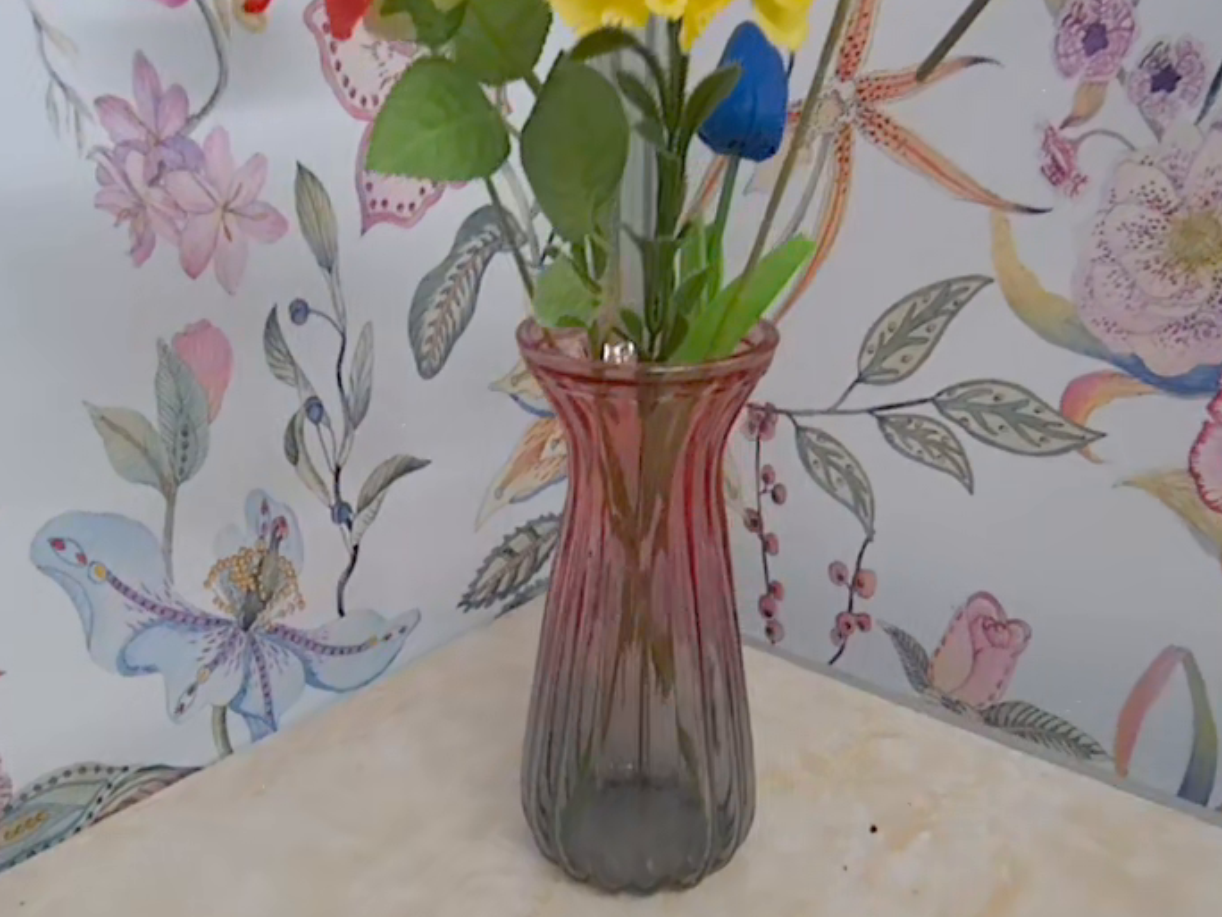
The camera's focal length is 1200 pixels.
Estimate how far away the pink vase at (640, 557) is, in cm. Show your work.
Physical span ≈ 20.4 cm
Endpoints: (630, 891), (646, 366)
Apparent span = √((646 − 630)² + (891 − 366)²) = 525 px
Depth = focal length × physical span ÷ apparent span = 1200 × 20.4 ÷ 525 = 46.6 cm
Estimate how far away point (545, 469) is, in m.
0.774
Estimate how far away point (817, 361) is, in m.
0.706
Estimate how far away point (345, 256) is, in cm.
61.4
